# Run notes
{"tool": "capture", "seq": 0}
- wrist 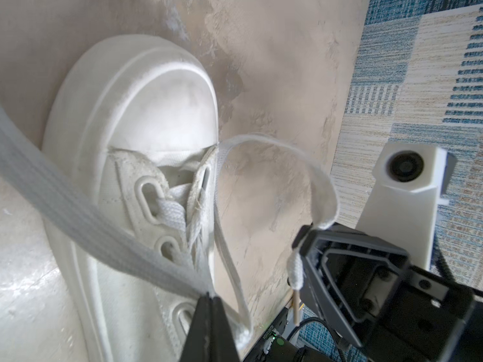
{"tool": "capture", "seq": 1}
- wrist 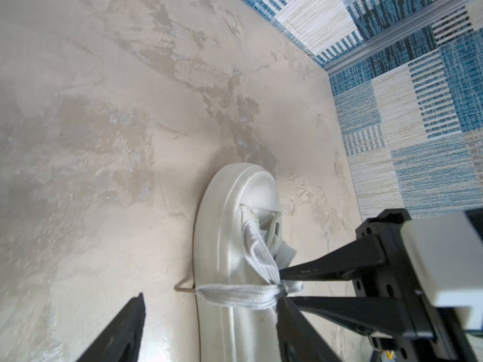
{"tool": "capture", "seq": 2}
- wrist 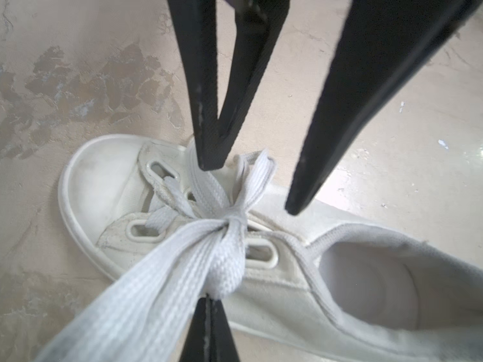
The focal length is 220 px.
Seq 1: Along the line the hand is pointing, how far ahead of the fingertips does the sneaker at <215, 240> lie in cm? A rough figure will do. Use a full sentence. Along the gripper's pointing direction, the sneaker at <215, 240> lies ahead of the fingertips by 9 cm.
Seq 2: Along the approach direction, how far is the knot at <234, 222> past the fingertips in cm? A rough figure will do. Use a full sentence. Projected onto the approach axis, the distance from the fingertips to the knot at <234, 222> comes to 2 cm.
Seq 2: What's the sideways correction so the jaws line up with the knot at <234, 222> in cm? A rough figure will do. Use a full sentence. Measured sideways from the fingers, the position of the knot at <234, 222> is 1 cm to the right.
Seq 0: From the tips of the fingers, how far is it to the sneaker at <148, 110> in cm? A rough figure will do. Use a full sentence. Measured at the fingertips, my distance to the sneaker at <148, 110> is 9 cm.
